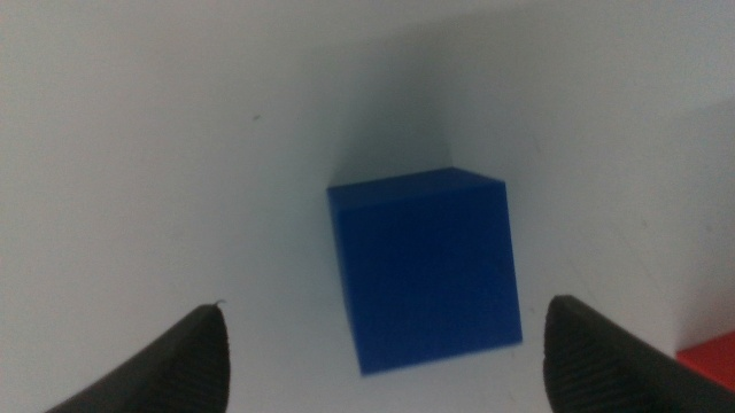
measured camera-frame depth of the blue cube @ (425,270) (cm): 14.8
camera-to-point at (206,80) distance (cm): 18.1
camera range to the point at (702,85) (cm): 20.5
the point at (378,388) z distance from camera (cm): 20.9
